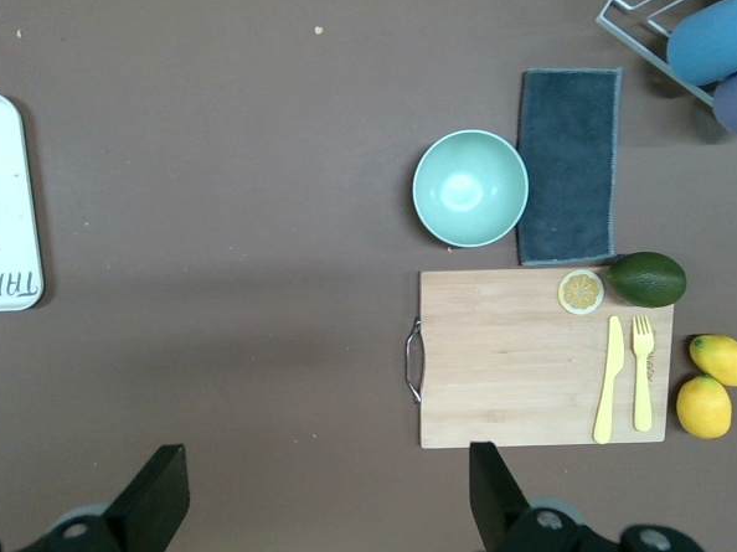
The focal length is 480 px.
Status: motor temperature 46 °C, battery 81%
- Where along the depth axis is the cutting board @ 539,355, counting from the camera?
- 62.5 cm.
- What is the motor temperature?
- The motor temperature is 46 °C.
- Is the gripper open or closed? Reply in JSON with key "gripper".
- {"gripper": "open"}
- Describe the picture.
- A brown tabletop holds a wooden board with a yellow knife, a yellow fork, a lemon slice and a green avocado-like fruit, alongside a teal bowl, a dark blue cloth and two lemons, with black gripper parts at the bottom edge.
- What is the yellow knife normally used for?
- It is normally used for cutting or spreading food.
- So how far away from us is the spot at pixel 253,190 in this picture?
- 59.7 cm.
